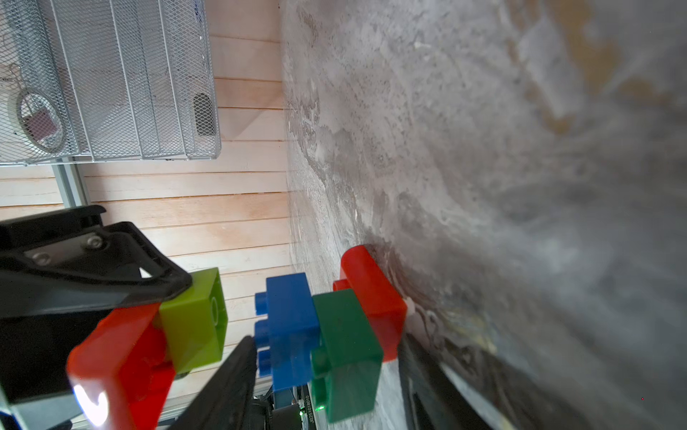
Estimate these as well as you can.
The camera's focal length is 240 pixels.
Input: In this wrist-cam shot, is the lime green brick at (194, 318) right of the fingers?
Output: No
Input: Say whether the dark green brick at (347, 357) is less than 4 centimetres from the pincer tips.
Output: Yes
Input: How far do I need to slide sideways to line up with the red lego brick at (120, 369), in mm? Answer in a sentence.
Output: The horizontal offset in the image from the tool tip to the red lego brick at (120, 369) is 64 millimetres left.
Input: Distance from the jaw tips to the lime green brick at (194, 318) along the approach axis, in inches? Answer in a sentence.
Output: The lime green brick at (194, 318) lies ahead of the gripper tips, along the gripper axis, by 0.2 inches.
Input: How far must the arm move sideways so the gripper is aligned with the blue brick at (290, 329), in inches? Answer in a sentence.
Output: In the left-right direction, the blue brick at (290, 329) is displaced from the claw by 0.6 inches left.
